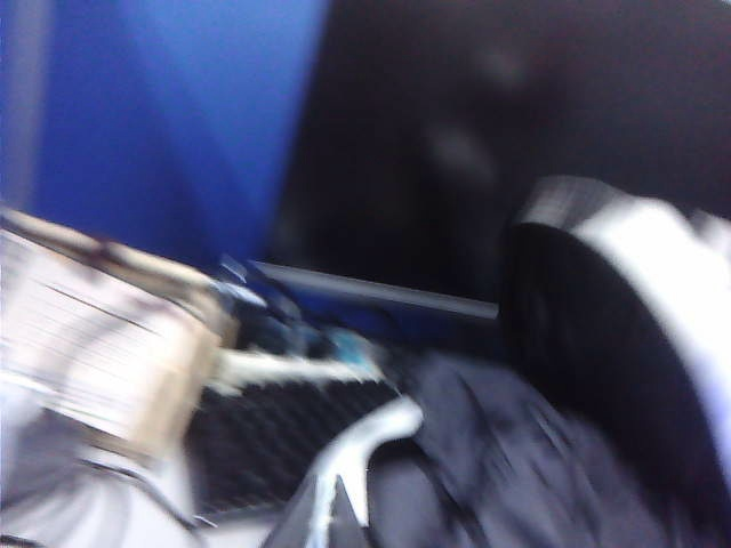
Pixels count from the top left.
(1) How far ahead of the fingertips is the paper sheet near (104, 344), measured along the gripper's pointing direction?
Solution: 0.266 meters.
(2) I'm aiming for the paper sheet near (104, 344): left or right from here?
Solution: Left.
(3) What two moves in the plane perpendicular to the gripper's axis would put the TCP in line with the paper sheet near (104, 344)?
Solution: 0.206 meters left, 0.167 meters down.
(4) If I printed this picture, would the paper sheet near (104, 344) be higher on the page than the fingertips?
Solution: Yes.
